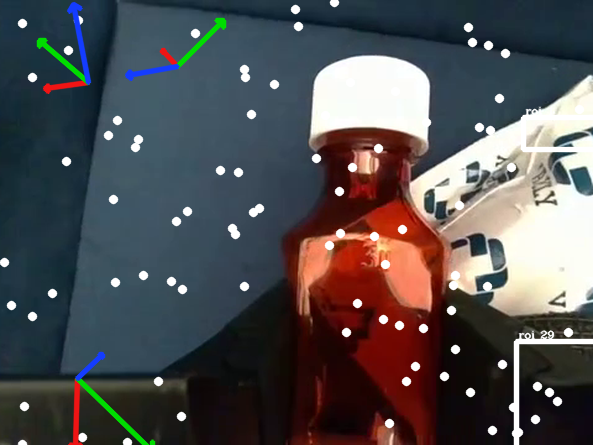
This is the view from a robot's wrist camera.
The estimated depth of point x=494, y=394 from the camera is 6.5 centimeters.
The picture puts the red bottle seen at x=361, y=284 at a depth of 7.8 centimeters.
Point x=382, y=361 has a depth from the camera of 7.7 centimeters.
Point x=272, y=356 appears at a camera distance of 6.8 centimeters.
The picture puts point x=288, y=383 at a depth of 8.1 centimeters.
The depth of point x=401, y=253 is 7.8 centimeters.
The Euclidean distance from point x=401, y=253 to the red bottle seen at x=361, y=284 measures 1.0 centimeters.
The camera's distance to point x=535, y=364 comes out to 5.9 centimeters.
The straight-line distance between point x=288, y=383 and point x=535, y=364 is 4.5 centimeters.
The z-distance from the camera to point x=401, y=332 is 7.7 centimeters.
